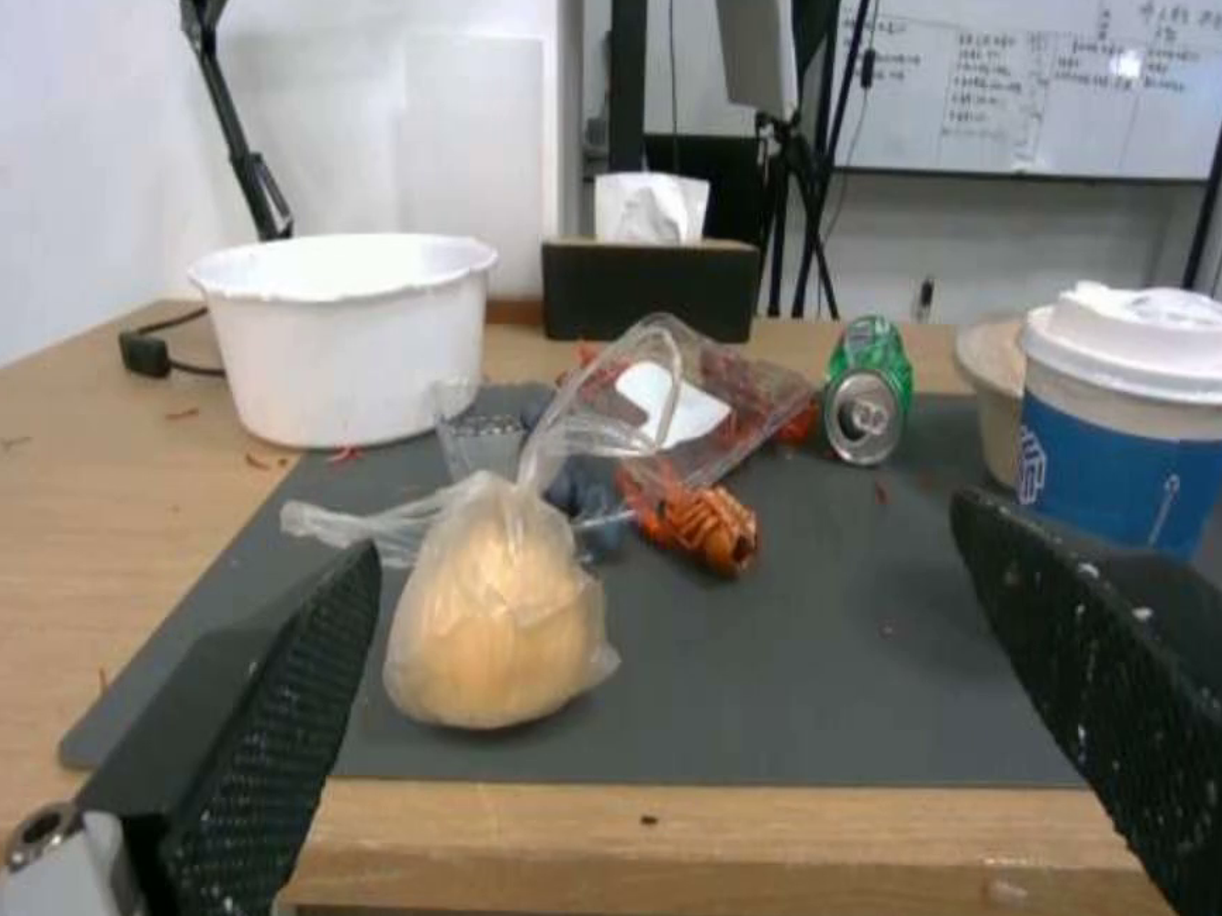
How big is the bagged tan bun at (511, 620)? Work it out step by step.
Real span ~ 8.7 cm
Edges: (410, 578), (617, 664)
Apparent span = sqrt((617 - 410)**2 + (664 - 578)**2) = 224 px
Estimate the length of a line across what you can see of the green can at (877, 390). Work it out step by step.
Real span ~ 5.7 cm
Edges: (826, 384), (911, 395)
Apparent span = sqrt((911 - 826)**2 + (395 - 384)**2) = 86 px
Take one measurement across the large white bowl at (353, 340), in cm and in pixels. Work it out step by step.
Real span ~ 18.3 cm
Edges: (219, 345), (481, 336)
Apparent span = sqrt((481 - 219)**2 + (345 - 336)**2) = 262 px
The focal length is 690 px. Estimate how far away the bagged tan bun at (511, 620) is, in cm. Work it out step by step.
Depth = focal length * real span / apparent span = 690 * 8.7 / 224 = 26.8 cm
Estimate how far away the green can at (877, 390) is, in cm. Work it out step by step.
Depth = focal length * real span / apparent span = 690 * 5.7 / 86 = 45.7 cm
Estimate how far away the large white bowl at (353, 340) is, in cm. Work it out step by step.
Depth = focal length * real span / apparent span = 690 * 18.3 / 262 = 48.2 cm
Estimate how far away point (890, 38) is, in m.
2.306
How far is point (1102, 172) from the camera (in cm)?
245.4
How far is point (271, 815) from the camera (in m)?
0.083
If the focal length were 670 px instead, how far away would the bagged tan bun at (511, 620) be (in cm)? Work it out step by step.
Depth = focal length * real span / apparent span = 670 * 8.7 / 224 = 26.0 cm
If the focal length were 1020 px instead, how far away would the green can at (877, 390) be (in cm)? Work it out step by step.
Depth = focal length * real span / apparent span = 1020 * 5.7 / 86 = 67.6 cm
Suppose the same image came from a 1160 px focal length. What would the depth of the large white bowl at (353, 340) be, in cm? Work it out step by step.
Depth = focal length * real span / apparent span = 1160 * 18.3 / 262 = 81.0 cm
